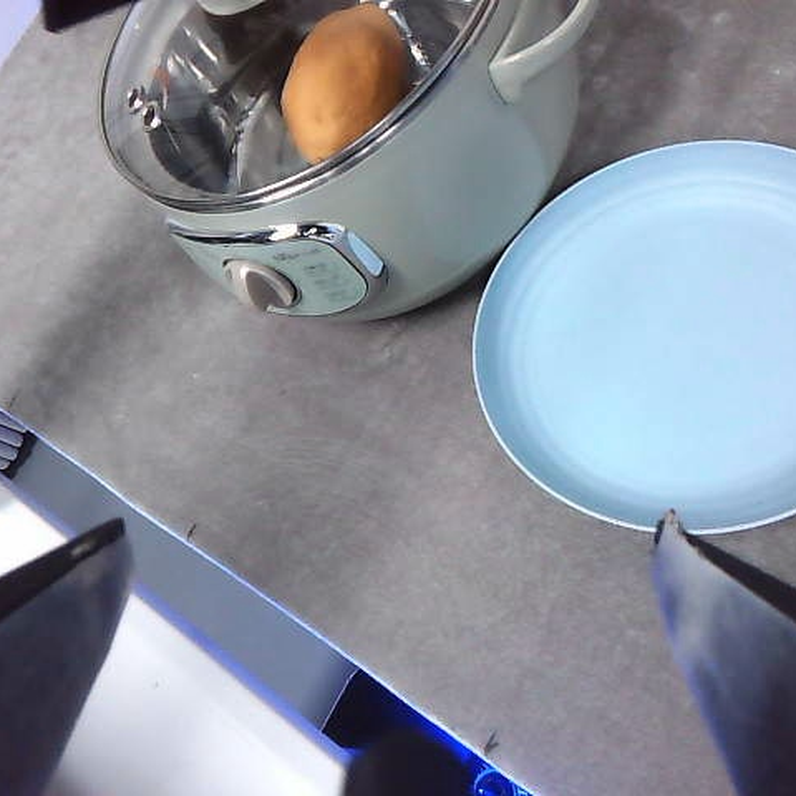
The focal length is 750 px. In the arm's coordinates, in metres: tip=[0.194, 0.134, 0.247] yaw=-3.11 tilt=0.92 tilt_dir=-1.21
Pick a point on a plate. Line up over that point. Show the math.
Plate: at (692, 332)
Going straight down, the gripper lands at: (601, 688)
Error right in the picture ≈ 0.065 m
Error up in the picture ≈ 0.159 m
Picture right, in the arm's axes = (cos(yaw), sin(yaw)) = (cos(-3.11), sin(-3.11)) = (-1.000, -0.032)
Picture up, in the arm's axes = (-sin(yaw), cos(yaw)) = (0.032, -1.000)
Move = error right × picture right + error up × picture up = 0.065 × (-1.000, -0.032) + 0.159 × (0.032, -1.000) = (-0.060, -0.161) m
Target = tip + move = (0.194, 0.134) + (-0.060, -0.161) = (0.134, -0.027) m
Distance to move = √((-0.060)² + (-0.161)²) = 0.172 m
Already lined up (within 0.02 m)? 0.172 ≥ 0.02, so no
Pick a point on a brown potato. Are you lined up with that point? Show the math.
Brown potato: at (345, 82)
Going straight down, the gripper lands at: (601, 688)
Error right in the picture ≈ -0.082 m
Error up in the picture ≈ 0.293 m
Picture right, in the arm's axes = (cos(yaw), sin(yaw)) = (cos(-3.11), sin(-3.11)) = (-1.000, -0.032)
Picture up, in the arm's axes = (-sin(yaw), cos(yaw)) = (0.032, -1.000)
Move = error right × picture right + error up × picture up = -0.082 × (-1.000, -0.032) + 0.293 × (0.032, -1.000) = (0.091, -0.290) m
Target = tip + move = (0.194, 0.134) + (0.091, -0.290) = (0.285, -0.156) m
Distance to move = √(0.091² + (-0.290)²) = 0.304 m
Lined up (within 0.02 m)? 0.304 ≥ 0.02, so no
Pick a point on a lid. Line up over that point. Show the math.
Lid: at (194, 131)
Going straight down, the gripper lands at: (601, 688)
Error right in the picture ≈ -0.188 m
Error up in the picture ≈ 0.308 m
Picture right, in the arm's axes = (cos(yaw), sin(yaw)) = (cos(-3.11), sin(-3.11)) = (-1.000, -0.032)
Picture up, in the arm's axes = (-sin(yaw), cos(yaw)) = (0.032, -1.000)
Move = error right × picture right + error up × picture up = -0.188 × (-1.000, -0.032) + 0.308 × (0.032, -1.000) = (0.198, -0.302) m
Target = tip + move = (0.194, 0.134) + (0.198, -0.302) = (0.392, -0.168) m
Distance to move = √(0.198² + (-0.302)²) = 0.361 m
Already lined up (within 0.02 m)? 0.361 ≥ 0.02, so no
